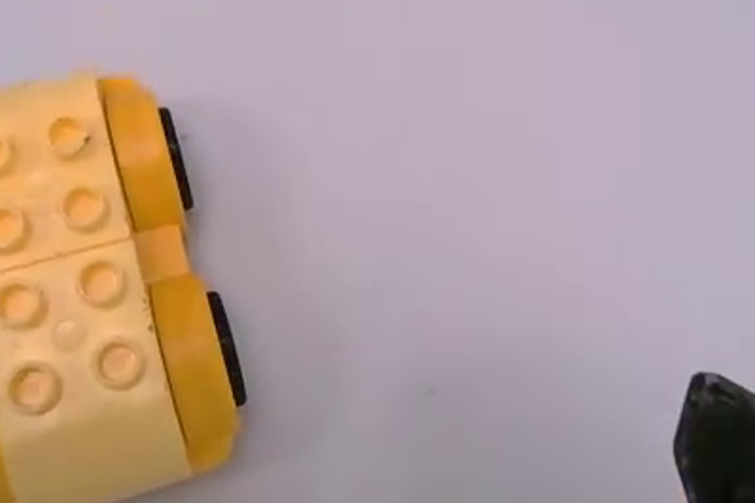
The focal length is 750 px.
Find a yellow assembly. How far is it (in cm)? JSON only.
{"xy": [91, 367], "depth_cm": 13.9}
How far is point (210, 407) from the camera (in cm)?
15.0
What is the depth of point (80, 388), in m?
0.140
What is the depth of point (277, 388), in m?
0.181
